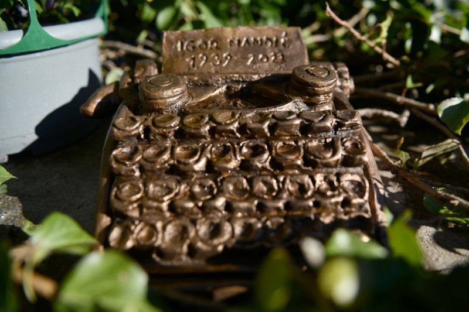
Operator: I want to know how far the green leaf at (60, 236) is from the bronze typewriter sculpture at (232, 151).
Options: 14.6 centimeters | 8.5 centimeters
Robot: 14.6 centimeters
Operator: Estimate depth: the engraved plaque.
Options: 83.8 centimeters | 56.1 centimeters
Robot: 56.1 centimeters
Operator: Edge to edge, how wide is the bronze typewriter sculpture?
Options: 11.2 centimeters | 20.6 centimeters
Robot: 20.6 centimeters
